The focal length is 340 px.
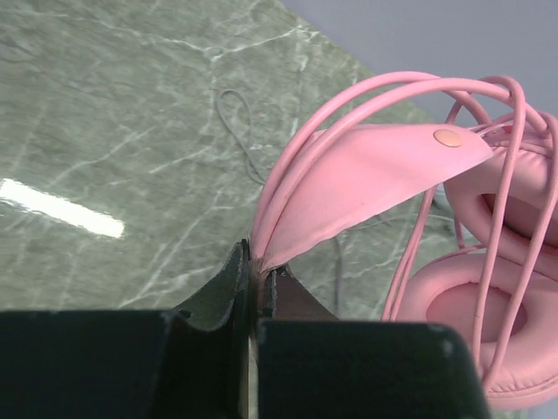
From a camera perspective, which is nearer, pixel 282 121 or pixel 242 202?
pixel 242 202

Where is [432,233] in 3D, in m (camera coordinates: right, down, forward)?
(0.278, 0.039, 0.614)

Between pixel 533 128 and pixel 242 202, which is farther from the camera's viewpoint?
pixel 242 202

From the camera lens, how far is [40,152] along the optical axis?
1.154 feet

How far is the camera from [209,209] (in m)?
0.428

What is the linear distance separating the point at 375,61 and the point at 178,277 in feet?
1.571

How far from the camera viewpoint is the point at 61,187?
356 mm

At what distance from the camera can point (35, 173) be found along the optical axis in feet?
1.139

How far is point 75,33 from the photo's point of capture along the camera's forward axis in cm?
38.4

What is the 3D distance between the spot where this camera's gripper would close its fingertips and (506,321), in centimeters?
13.6

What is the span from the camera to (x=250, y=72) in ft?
1.591

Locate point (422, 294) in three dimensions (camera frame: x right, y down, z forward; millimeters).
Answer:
(94, 54, 221)

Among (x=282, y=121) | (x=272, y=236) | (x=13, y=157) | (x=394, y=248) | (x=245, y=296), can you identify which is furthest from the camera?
(x=394, y=248)

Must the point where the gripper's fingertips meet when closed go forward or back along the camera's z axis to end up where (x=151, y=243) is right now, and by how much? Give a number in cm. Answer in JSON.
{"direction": "forward", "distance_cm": 24.0}

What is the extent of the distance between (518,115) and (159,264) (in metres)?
0.358

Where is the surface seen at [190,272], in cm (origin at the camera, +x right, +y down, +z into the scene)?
(-10.4, 7.2, 40.5)

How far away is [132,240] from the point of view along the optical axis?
38.1 cm

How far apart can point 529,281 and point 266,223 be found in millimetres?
174

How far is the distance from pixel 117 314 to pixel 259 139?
0.455 meters

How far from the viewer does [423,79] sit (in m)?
0.142

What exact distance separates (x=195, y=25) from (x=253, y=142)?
0.174 meters

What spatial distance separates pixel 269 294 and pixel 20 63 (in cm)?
41.6

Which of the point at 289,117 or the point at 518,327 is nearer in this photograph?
the point at 518,327

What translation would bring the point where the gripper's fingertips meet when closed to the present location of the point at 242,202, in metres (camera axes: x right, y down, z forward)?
(-0.040, -0.030, 0.301)

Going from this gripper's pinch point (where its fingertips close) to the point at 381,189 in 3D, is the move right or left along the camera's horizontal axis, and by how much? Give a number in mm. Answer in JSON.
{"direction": "right", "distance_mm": 42}

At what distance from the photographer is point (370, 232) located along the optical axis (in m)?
0.545

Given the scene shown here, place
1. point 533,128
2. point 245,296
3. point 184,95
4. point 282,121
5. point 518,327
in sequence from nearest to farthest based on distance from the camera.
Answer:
1. point 245,296
2. point 533,128
3. point 518,327
4. point 184,95
5. point 282,121
